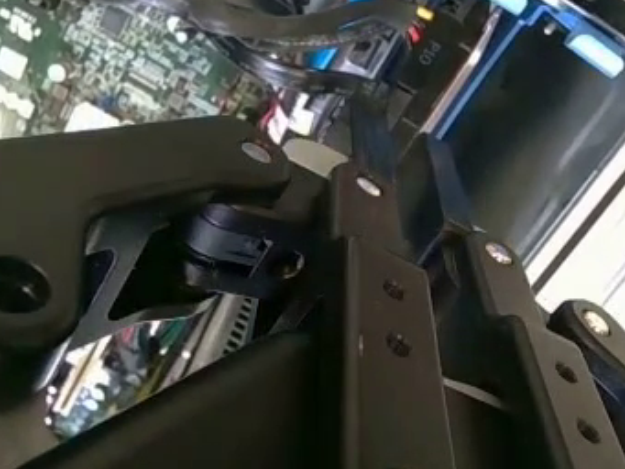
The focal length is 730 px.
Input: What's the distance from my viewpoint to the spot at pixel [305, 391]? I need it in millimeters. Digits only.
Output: 83
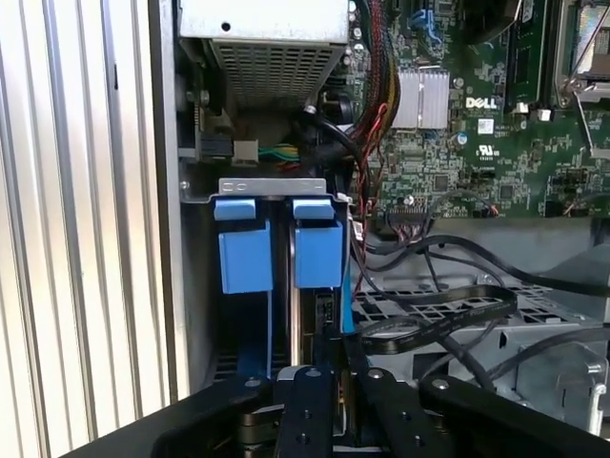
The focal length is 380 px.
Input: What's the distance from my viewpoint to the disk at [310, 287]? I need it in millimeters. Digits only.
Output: 166
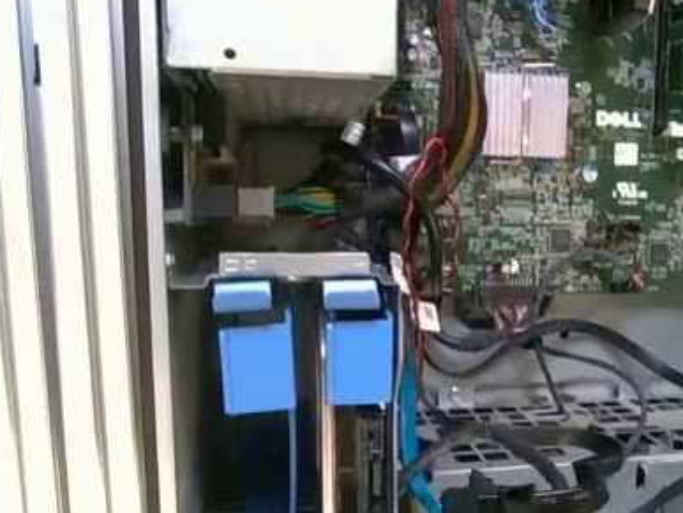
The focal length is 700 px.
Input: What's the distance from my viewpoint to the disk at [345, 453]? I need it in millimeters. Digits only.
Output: 221
